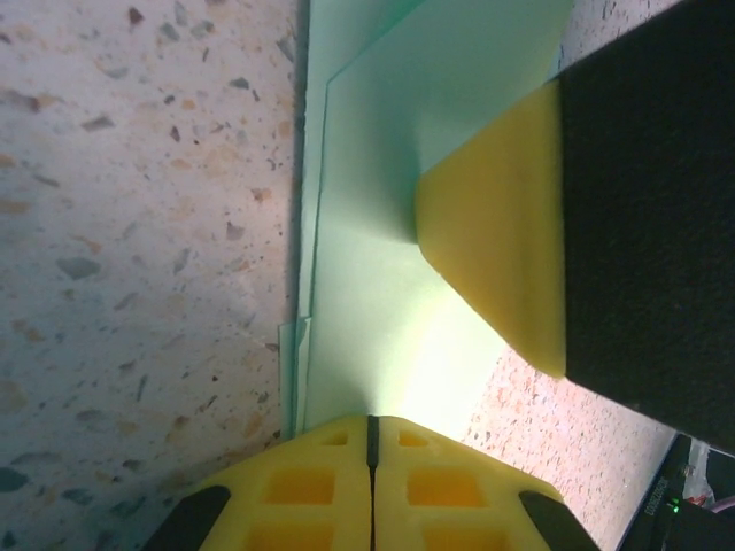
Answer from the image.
Query: I'd like to know how much farther pixel (349, 323) is than pixel (494, 249) from where the camera is.
Result: 0.025 metres
Query: checking depth order, pixel (378, 207) or pixel (230, 177) nearer the camera?
Result: pixel (230, 177)
Query: Depth reading at pixel (237, 172)?
Result: 0.067 metres
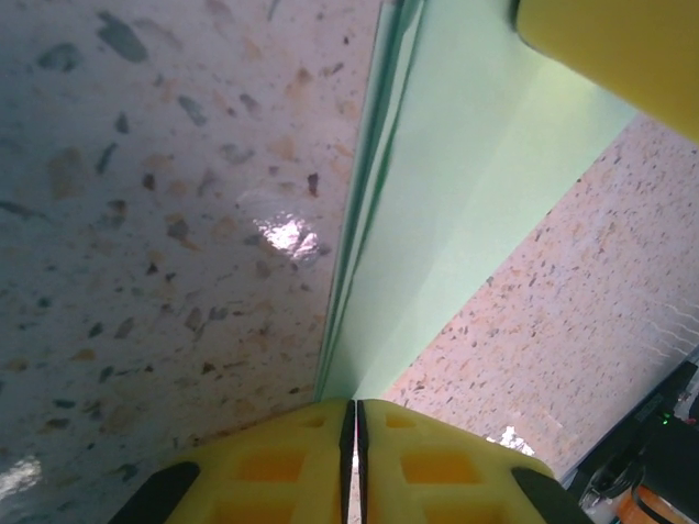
Query: I'd like to know how much farther pixel (572, 370) is than pixel (670, 159) from where the camera is.
Result: 0.041 metres
Query: checking depth order, pixel (422, 136) or pixel (650, 383) nearer the camera?
Result: pixel (422, 136)
Query: Depth reading at pixel (261, 388)?
Result: 0.076 metres
